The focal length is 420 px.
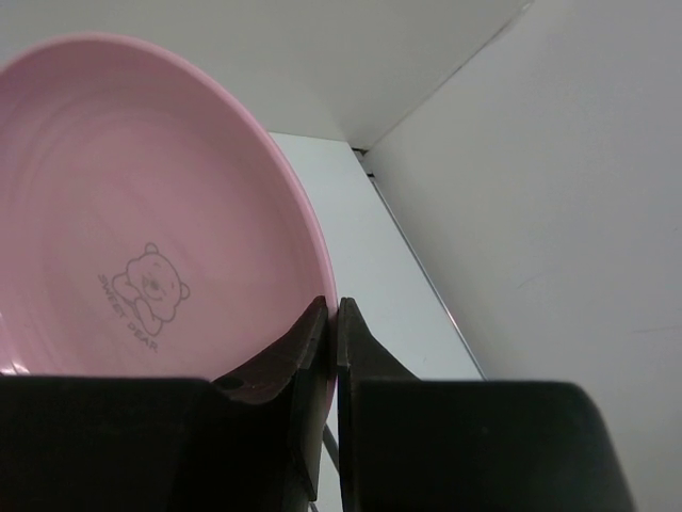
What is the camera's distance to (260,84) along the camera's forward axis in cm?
49.6

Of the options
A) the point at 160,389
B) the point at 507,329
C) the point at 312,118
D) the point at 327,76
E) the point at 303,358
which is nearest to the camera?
the point at 160,389

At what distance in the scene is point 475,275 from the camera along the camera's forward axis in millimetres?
709

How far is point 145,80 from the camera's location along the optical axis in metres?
0.155

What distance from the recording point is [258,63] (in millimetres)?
463

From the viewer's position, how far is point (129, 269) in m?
0.185

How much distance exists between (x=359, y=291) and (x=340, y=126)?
28.7 cm

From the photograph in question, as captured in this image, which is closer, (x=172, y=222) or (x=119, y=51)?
(x=119, y=51)

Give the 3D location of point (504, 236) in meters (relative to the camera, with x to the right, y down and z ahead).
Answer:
(0.248, -0.027, 0.673)

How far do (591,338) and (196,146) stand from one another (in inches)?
25.09

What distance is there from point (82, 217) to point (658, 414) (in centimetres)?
71.3

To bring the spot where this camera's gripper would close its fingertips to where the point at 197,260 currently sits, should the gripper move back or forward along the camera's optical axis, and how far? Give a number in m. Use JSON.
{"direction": "forward", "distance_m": 0.025}

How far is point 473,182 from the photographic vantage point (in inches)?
27.33

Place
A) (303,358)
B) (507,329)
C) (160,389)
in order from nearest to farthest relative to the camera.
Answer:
(160,389), (303,358), (507,329)

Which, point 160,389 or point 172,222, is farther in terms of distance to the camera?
point 172,222

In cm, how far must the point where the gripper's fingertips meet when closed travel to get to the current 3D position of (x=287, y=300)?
2.4

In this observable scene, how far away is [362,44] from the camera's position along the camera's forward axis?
20.44 inches

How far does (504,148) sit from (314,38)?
1.143 ft

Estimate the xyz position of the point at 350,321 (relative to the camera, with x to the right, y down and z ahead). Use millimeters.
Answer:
(0, 19, 114)

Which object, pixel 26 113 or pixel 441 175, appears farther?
pixel 441 175

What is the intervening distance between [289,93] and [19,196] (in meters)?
0.397

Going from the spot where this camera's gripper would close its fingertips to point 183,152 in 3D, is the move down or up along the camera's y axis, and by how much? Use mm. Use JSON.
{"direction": "up", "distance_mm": 59}

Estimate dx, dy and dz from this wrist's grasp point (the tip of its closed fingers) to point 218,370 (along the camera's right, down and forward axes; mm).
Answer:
(-51, 32, 33)

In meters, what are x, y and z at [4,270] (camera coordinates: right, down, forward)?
(-0.166, 0.008, 0.199)

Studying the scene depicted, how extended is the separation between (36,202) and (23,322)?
2.41 inches

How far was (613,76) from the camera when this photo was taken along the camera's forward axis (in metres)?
0.562

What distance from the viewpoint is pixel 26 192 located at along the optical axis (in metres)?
0.189
